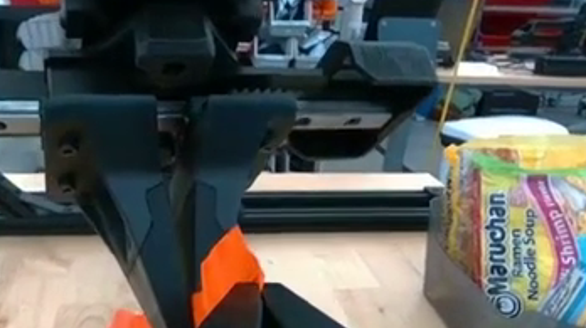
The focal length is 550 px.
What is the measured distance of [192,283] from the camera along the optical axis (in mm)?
146

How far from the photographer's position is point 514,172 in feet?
1.511

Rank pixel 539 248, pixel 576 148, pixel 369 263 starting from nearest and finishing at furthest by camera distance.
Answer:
pixel 539 248 → pixel 576 148 → pixel 369 263

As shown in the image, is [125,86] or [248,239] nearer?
[125,86]

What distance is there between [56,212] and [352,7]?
1.947 m

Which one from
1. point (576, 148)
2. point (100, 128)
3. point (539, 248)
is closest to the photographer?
point (100, 128)

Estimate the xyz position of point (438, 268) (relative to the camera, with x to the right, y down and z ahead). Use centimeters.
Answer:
(11.9, 8.9, 47.6)

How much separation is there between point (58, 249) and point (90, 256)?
36 mm

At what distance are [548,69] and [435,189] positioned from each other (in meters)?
1.874

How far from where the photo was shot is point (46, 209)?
1.738ft

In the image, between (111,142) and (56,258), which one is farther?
(56,258)

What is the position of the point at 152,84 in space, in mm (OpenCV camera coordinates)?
(-43, -24, 164)

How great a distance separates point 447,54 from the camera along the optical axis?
7.444ft

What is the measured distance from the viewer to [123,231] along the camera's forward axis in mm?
151

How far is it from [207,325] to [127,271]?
0.266 feet

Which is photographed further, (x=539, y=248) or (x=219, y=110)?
(x=539, y=248)

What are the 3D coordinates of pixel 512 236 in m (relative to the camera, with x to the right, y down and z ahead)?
(0.163, 0.056, 0.439)

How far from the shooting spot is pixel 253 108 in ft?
0.524

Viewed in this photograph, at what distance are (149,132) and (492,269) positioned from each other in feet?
1.141

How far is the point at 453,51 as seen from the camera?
2.262 meters

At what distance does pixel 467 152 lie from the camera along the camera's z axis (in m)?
0.470

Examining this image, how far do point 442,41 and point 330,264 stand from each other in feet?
6.194

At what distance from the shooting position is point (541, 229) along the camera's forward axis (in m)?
0.441
